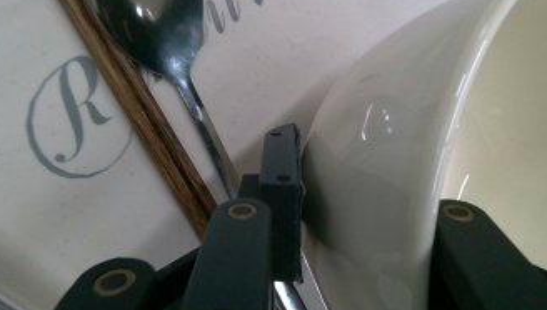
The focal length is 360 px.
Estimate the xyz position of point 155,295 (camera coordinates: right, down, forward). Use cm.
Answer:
(-2.0, 2.4, 6.3)

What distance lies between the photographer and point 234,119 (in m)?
0.138

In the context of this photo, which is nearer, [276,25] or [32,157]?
[32,157]

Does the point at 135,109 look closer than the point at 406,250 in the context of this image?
No

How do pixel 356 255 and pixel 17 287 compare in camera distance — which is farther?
pixel 17 287

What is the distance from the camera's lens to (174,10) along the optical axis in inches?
4.56

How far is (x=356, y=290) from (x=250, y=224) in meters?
0.031

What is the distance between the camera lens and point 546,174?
163 mm

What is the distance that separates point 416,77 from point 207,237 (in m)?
0.053

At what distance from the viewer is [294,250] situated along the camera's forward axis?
0.087 meters

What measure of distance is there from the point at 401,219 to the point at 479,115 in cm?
12.5

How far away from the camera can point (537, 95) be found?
15.6 cm

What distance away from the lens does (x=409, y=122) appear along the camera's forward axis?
72 mm

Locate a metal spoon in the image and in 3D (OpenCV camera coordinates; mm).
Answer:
(154,9), at (-36, -45, 111)

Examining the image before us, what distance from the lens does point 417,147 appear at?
6.8 centimetres

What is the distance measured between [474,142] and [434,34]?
11.2 centimetres

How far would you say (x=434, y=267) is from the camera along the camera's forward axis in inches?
2.68

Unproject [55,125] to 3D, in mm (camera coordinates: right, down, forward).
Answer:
(-65, -9, 110)
